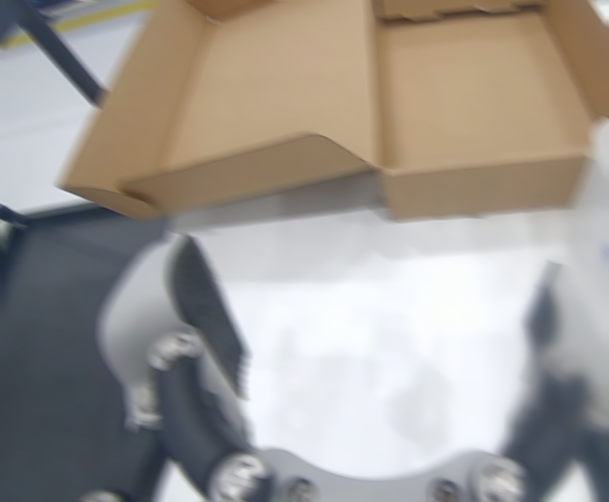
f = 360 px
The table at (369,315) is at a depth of 263 mm.
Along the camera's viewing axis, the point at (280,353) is 267 mm out.
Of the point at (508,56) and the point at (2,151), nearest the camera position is the point at (508,56).
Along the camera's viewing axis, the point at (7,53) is 1419 mm out.
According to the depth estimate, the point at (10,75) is 1318 mm from the camera.
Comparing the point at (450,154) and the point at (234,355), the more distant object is the point at (450,154).
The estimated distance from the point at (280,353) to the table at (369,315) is 72 mm.
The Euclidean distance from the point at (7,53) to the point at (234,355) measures 1887 mm.
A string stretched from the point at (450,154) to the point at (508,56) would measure 151 mm.
